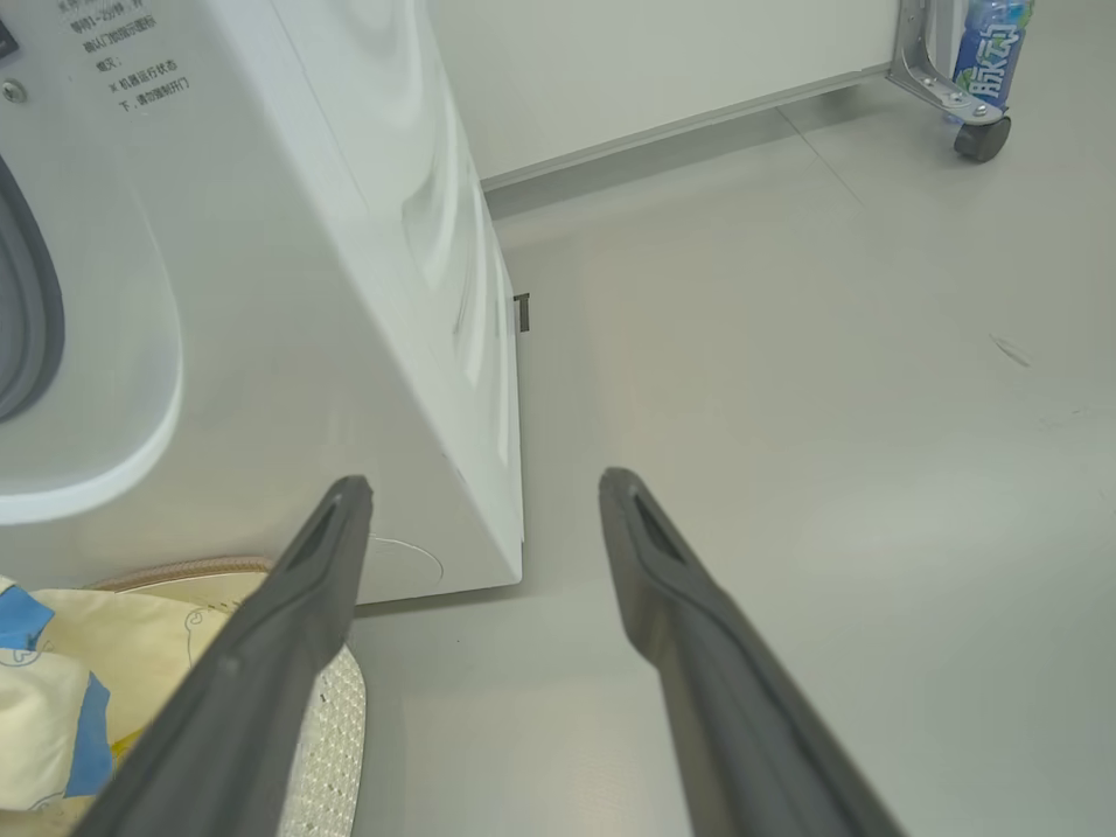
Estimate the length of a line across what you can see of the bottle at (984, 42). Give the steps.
True size ~ 6.6 cm
Edges: (963, 36), (1019, 53)
Size in the image = sqrt((1019 - 963)**2 + (53 - 36)**2) = 59 px
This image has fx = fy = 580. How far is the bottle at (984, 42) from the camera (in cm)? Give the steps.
Depth = focal length * true size / size in the image = 580 * 6.6 / 59 = 64.9 cm
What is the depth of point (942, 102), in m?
0.677
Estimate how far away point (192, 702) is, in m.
0.064
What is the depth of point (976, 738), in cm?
33.2
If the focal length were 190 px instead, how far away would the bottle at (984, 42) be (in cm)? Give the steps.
Depth = focal length * true size / size in the image = 190 * 6.6 / 59 = 21.3 cm
